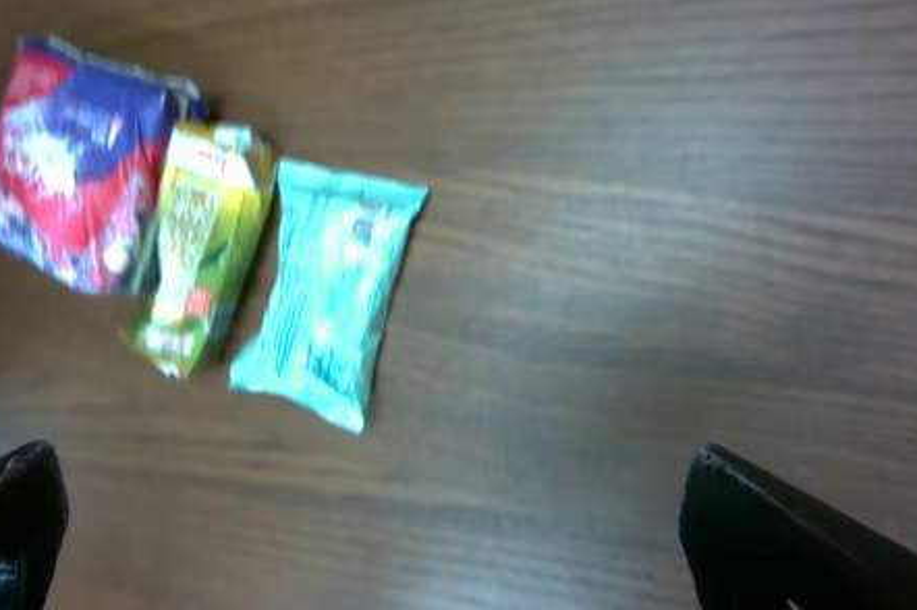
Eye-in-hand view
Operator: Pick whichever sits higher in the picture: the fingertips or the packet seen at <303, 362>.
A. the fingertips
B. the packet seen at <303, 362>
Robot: B
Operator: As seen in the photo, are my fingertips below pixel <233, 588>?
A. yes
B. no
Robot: B
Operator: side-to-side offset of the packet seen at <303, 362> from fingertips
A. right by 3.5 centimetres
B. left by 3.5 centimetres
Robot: B
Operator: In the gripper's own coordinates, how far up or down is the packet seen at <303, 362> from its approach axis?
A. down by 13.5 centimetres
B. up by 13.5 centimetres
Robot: A
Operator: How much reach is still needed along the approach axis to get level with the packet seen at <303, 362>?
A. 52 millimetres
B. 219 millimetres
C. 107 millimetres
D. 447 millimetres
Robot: B
